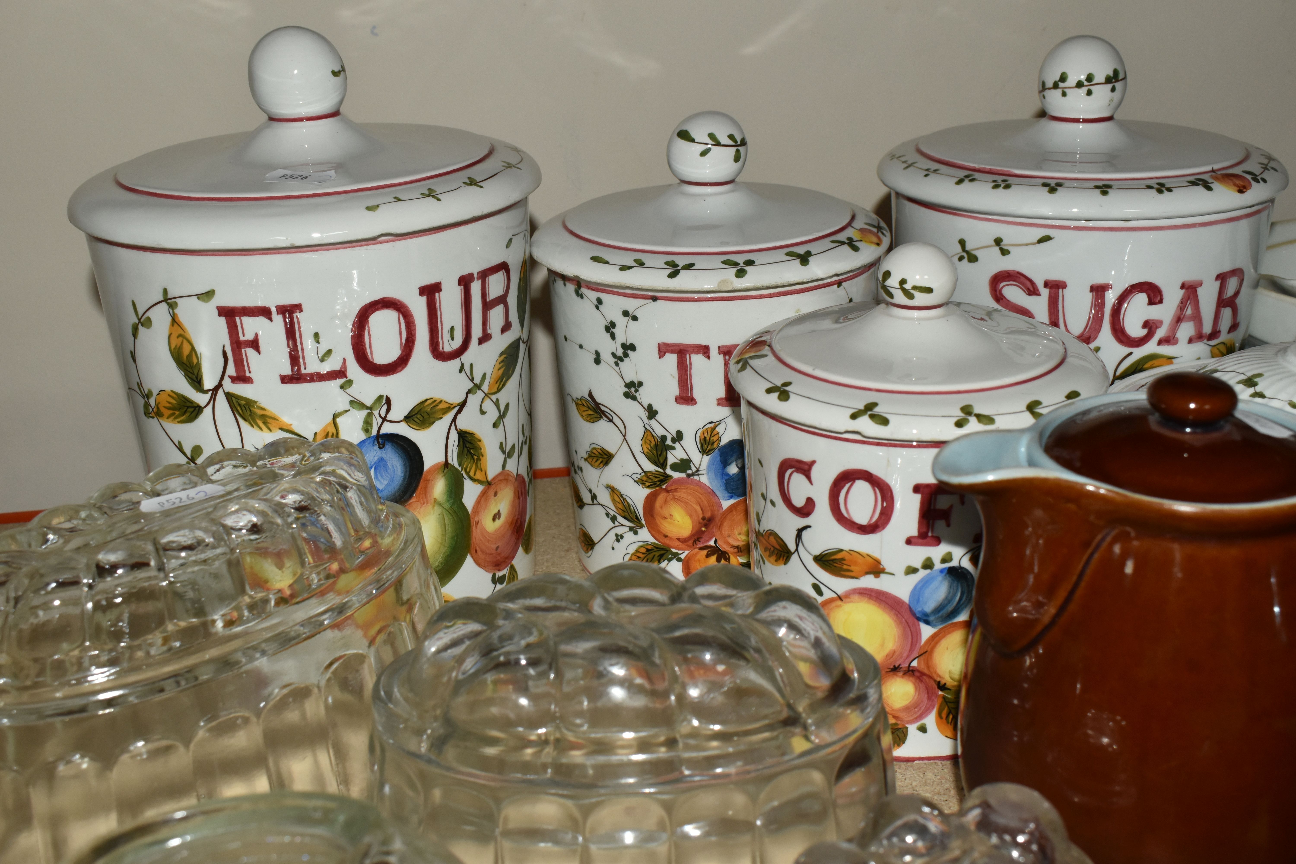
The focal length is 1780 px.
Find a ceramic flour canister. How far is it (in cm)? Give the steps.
Location: (333, 299)
Opposite edges: (166, 148), (528, 486)
Span in the image = √((528 − 166)² + (486 − 148)²) = 495 px
True span ≈ 19.0 cm
Distance = focal length × true span ÷ span in the image = 1780 × 19.0 ÷ 495 = 68.3 cm
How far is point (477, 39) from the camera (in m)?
0.861
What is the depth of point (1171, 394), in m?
0.516
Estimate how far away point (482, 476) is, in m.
0.730
